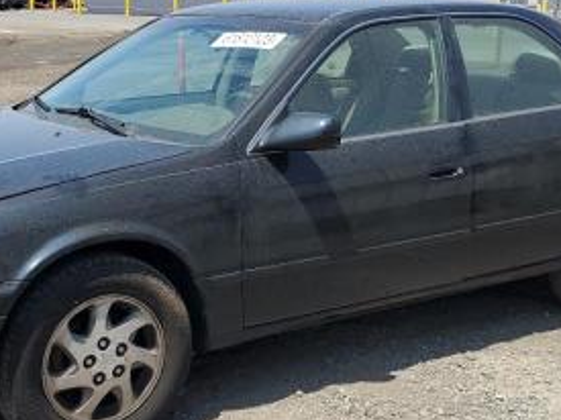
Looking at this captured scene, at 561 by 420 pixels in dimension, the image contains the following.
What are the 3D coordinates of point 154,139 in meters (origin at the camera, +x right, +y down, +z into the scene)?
(-0.50, -0.28, 4.04)

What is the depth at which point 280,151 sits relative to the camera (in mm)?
4024

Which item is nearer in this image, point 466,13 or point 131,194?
point 131,194

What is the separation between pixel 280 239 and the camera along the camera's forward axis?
4040mm

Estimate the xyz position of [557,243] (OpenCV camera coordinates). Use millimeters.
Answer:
(1350, 166, 5106)

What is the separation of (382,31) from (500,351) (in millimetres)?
1599

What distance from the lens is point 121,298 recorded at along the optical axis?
12.0ft

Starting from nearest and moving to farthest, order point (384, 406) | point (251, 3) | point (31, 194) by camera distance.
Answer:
point (31, 194)
point (384, 406)
point (251, 3)

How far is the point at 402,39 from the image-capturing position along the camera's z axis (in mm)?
4662

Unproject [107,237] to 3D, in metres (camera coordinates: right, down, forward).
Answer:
(-0.61, 0.10, 3.59)

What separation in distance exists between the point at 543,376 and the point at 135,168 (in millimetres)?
2106

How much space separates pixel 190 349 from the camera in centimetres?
387

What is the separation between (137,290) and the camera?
12.0 feet

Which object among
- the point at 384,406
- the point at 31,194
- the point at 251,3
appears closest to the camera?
the point at 31,194

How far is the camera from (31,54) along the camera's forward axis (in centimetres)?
2443

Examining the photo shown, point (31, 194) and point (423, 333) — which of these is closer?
point (31, 194)

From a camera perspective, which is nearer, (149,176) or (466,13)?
(149,176)

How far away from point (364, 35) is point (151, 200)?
1368 millimetres

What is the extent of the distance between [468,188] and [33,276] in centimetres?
207

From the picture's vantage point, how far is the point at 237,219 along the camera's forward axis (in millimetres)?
3915

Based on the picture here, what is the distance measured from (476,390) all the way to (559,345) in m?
0.79

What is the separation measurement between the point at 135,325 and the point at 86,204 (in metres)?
0.48

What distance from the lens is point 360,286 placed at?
4.34 meters
